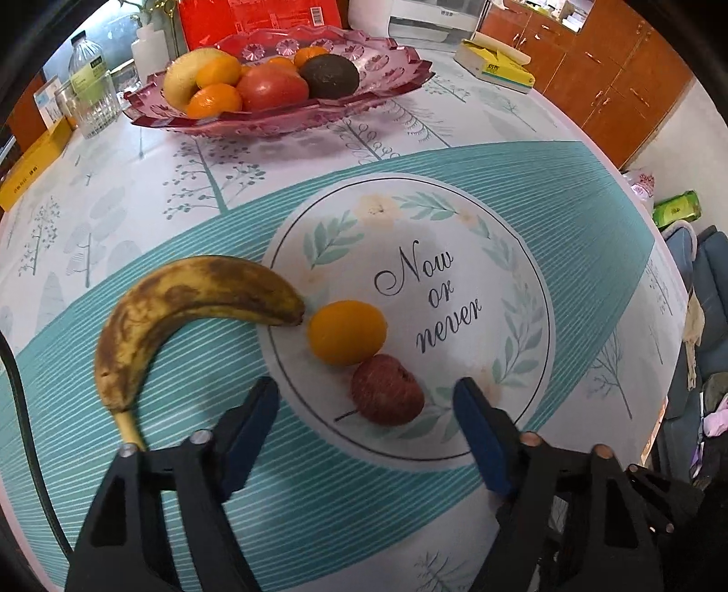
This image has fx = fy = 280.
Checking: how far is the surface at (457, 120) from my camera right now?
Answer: Roughly 25.7 cm.
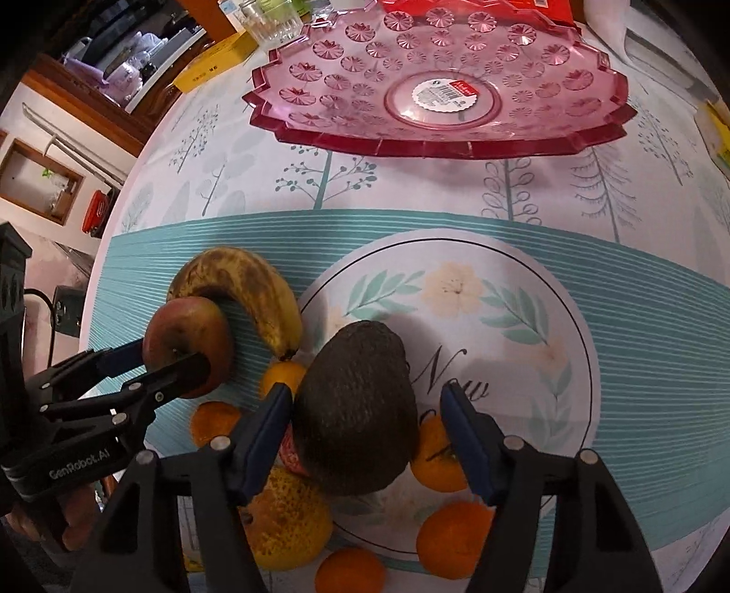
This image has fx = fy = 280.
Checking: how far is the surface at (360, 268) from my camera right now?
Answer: Roughly 16.7 cm.
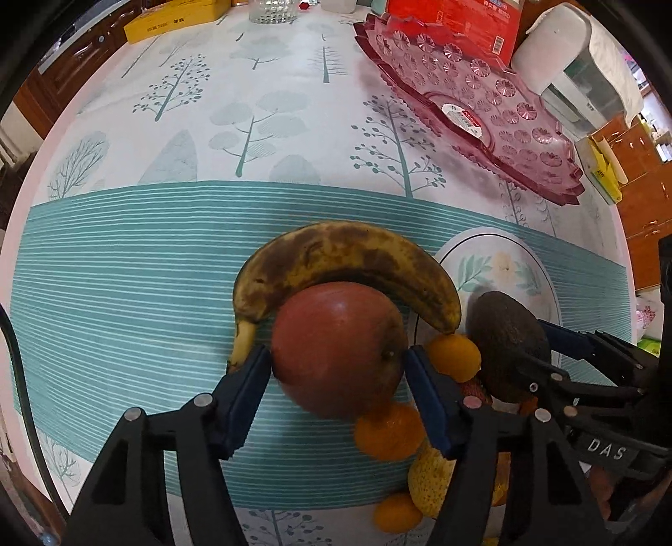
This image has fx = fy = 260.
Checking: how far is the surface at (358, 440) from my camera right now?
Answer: Roughly 12.1 cm.
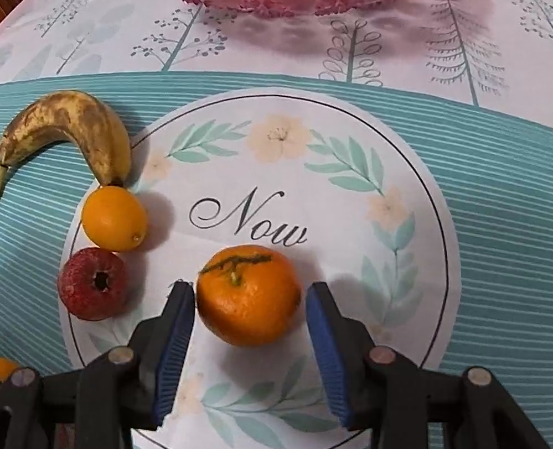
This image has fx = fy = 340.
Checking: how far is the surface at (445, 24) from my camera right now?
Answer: Roughly 20.1 cm.
